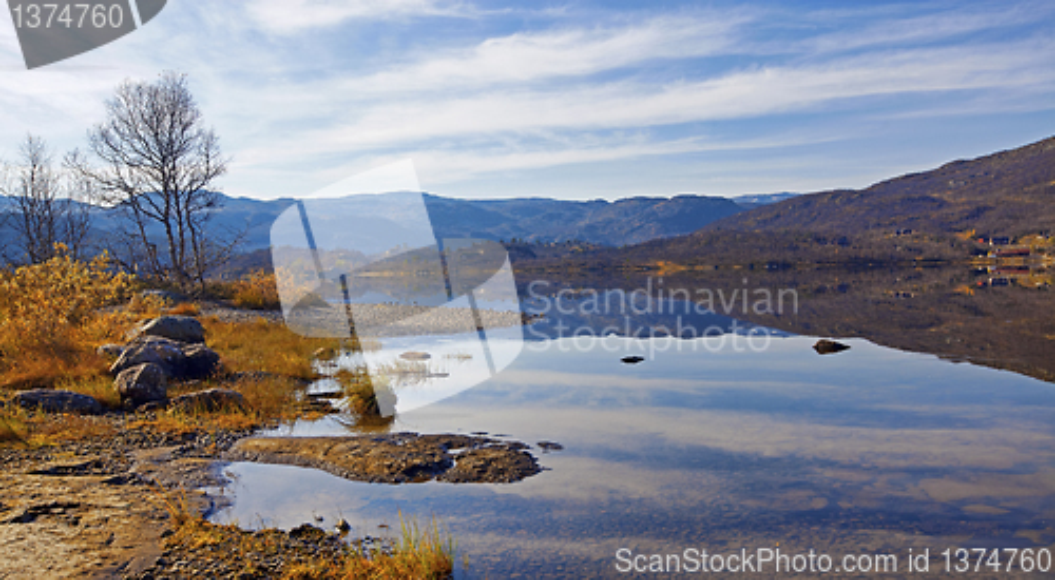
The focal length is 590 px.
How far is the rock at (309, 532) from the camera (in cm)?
610.2
